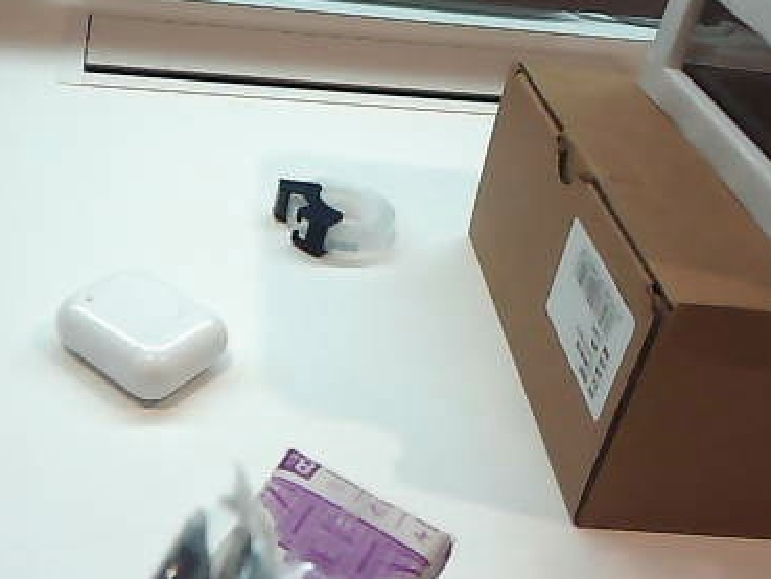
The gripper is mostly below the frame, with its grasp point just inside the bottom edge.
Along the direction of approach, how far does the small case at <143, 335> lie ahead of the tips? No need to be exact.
about 8in
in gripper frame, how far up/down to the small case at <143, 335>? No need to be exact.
down by 5in
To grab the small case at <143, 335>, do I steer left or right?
left
